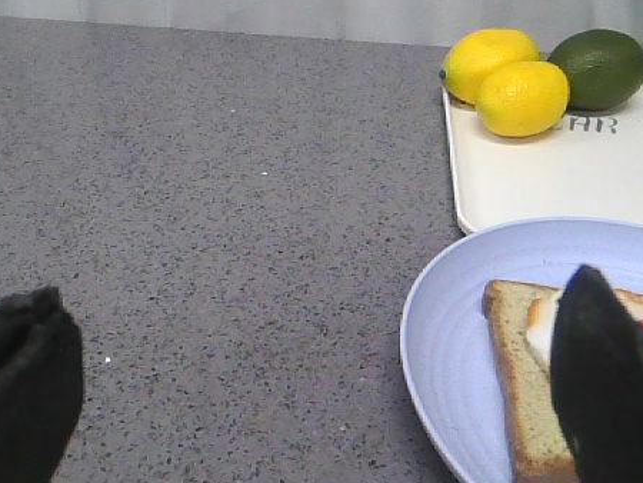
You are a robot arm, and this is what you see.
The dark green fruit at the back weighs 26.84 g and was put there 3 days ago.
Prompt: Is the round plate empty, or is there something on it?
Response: It has a piece of bread with a topping on it.

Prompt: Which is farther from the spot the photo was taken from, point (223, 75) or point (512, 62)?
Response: Of point (223, 75) and point (512, 62), the one with the larger depth is point (223, 75).

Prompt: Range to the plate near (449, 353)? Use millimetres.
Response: The depth of the plate near (449, 353) is 354 mm.

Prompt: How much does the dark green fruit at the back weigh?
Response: 26.84 g

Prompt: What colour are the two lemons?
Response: Yellow

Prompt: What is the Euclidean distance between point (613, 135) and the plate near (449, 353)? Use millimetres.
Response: Measured point to point, point (613, 135) and the plate near (449, 353) are 303 mm apart.

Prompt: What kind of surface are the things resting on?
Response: A grey speckled countertop

